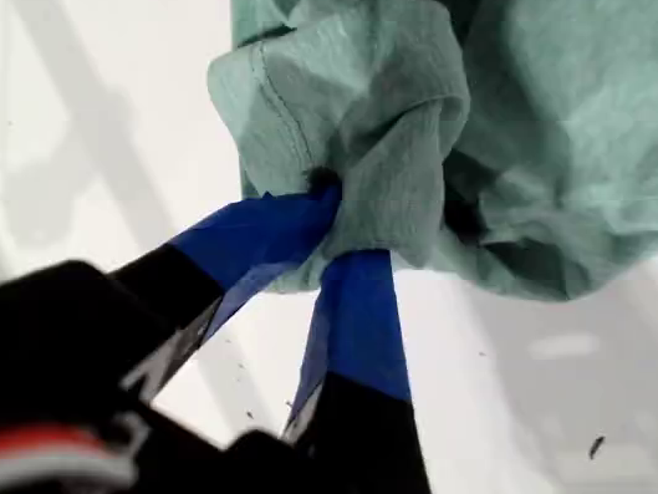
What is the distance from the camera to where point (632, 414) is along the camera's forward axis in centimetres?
21.5

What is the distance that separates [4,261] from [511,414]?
299 mm

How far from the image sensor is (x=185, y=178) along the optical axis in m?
0.27

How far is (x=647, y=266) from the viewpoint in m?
0.19

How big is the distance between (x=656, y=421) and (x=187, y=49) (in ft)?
0.72

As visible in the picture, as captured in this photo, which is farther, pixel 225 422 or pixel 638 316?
pixel 225 422

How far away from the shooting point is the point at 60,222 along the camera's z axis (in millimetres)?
327

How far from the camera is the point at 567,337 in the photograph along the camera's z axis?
8.45 inches

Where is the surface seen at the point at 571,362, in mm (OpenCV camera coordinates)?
(86, 41, 218)

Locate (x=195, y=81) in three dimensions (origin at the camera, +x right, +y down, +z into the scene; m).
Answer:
(-0.053, -0.066, 0.242)

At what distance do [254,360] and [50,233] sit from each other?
0.447 ft

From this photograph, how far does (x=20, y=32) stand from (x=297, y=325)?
0.19m

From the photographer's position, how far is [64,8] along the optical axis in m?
0.27

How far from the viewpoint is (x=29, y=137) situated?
31.1 cm

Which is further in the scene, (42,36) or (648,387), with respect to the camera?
(42,36)

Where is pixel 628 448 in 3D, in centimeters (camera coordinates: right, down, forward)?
(10.8, 7.2, 22.1)

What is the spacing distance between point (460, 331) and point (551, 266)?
0.190ft

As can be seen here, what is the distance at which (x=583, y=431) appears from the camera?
0.23 meters

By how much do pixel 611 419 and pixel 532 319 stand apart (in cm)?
4.5

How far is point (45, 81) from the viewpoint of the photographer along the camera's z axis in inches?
11.36
